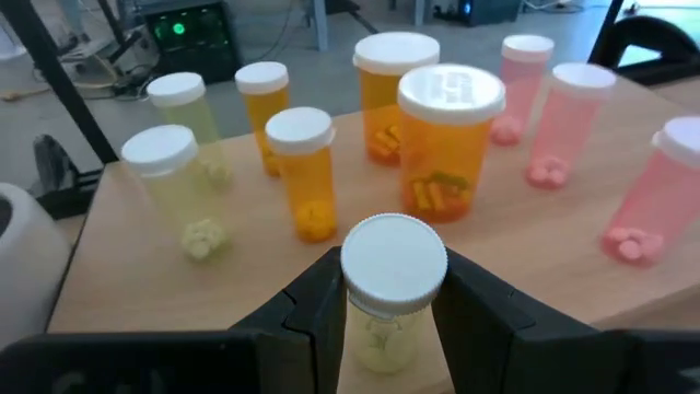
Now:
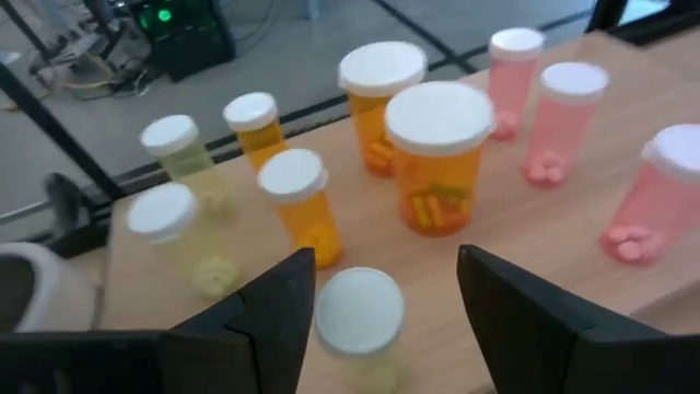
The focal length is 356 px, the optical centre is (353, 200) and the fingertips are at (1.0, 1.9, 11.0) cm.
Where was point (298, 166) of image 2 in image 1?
[306, 119]
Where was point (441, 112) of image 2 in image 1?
[454, 86]
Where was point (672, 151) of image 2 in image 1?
[680, 138]
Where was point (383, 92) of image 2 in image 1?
[396, 70]
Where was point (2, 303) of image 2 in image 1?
out of view
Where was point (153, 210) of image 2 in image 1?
[150, 143]
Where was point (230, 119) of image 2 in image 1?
[240, 80]
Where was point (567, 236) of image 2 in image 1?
[567, 234]
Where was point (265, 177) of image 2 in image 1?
[270, 125]
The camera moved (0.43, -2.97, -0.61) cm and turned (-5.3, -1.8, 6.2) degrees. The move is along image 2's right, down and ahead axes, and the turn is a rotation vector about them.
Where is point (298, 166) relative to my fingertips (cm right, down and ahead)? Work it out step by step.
Match in image 1: (306, 119)
Lens distortion: small
Corrected for the turn = (306, 119) rotated by (5.3, 1.8, -6.2) degrees = (306, 89)
Shift in y = 89 - 166 = -77 px
Pixels from centre = 89 - 200 = -111 px
Depth = (focal length · move down - pixels from centre · move ahead) / shift = (356 · (-2.97) - (-111) · (-0.61)) / (-77) = (-1057.32 - 67.71) / (-77) = -1125.03 / (-77) = 14.6 cm
Right of the camera = (x - centre x) · depth / focal length = (298 - 353) · 14.6 / 356 = -2.3 cm
Down from the camera = (y - centre y) · depth / focal length = (166 - 200) · 14.6 / 356 = -1.4 cm
From the fingertips = (right, down, depth) - fingertips = (-2.3, -1.4, 14.6) - (1.0, 1.9, 11.0) = (-3.3, -3.3, 3.6) cm
Is that point where the fingertips would close? no
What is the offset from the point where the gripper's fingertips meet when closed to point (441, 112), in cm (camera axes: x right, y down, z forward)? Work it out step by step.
Match in image 1: (454, 86)
Lens distortion: small
Corrected for the turn = (454, 86) rotated by (5.3, 1.8, -6.2) degrees = (455, 36)
Shift in y = 36 - 112 = -76 px
Pixels from centre = 36 - 200 = -164 px
Depth = (focal length · move down - pixels from centre · move ahead) / shift = (356 · (-2.97) - (-164) · (-0.61)) / (-76) = (-1057.32 - 100.04) / (-76) = -1157.36 / (-76) = 15.2 cm
Right of the camera = (x - centre x) · depth / focal length = (441 - 353) · 15.2 / 356 = 3.8 cm
Down from the camera = (y - centre y) · depth / focal length = (112 - 200) · 15.2 / 356 = -3.8 cm
From the fingertips = (right, down, depth) - fingertips = (3.8, -3.8, 15.2) - (1.0, 1.9, 11.0) = (2.8, -5.7, 4.2) cm
Is that point where the fingertips would close? no
